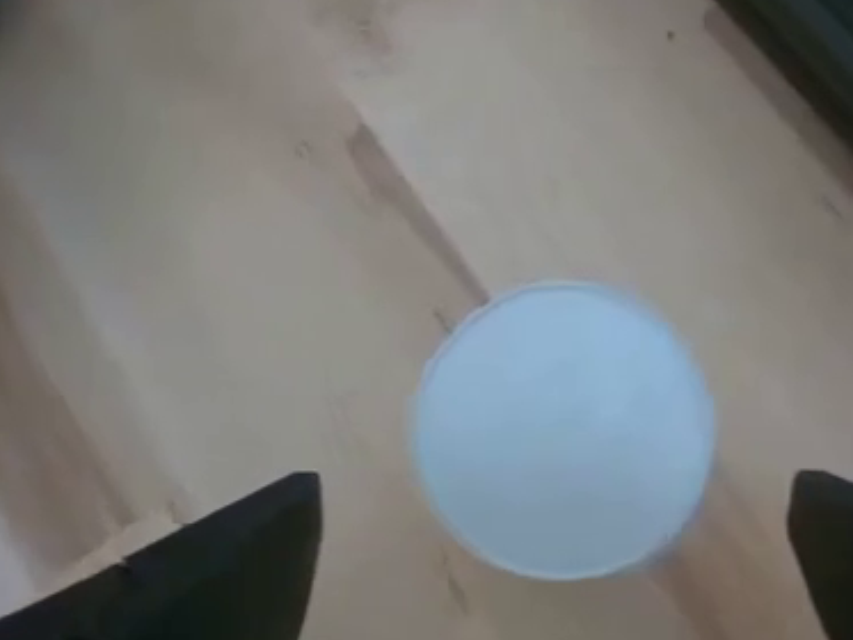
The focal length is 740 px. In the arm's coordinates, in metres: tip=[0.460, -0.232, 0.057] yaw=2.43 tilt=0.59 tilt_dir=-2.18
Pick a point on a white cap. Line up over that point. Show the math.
White cap: pixel (563, 403)
Where the gripper would land: (558, 499)
Gap right in the image ≈ 0.000 m
Gap up in the image ≈ 0.015 m
Image right, in the arm's axes = (cos(yaw), sin(yaw)) = (cos(2.43), sin(2.43)) = (-0.757, 0.653)
Image up, in the arm's axes = (-sin(yaw), cos(yaw)) = (-0.653, -0.757)
Move = gap right × image right + gap up × image up = 0.000 × (-0.757, 0.653) + 0.015 × (-0.653, -0.757) = (-0.010, -0.011) m
Goal = tip + move = (0.460, -0.232) + (-0.010, -0.011) = (0.450, -0.243) m
Distance to move = √((-0.010)² + (-0.011)²) = 0.015 m
Already lined up (within 0.02 m)? 0.015 < 0.02, so yes
